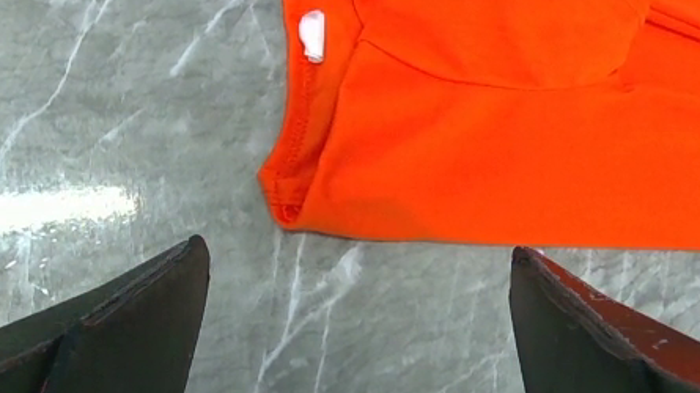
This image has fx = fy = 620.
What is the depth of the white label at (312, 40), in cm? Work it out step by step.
Physical size ≈ 2.7 cm
Edge pixels: (312, 11), (312, 62)
Size in the image = 62 - 11 = 51 px
Distance = focal length × physical size / size in the image = 620 × 2.7 / 51 = 32.8 cm
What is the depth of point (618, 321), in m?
0.096
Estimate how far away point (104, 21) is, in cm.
29.3
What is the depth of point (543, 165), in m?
0.364
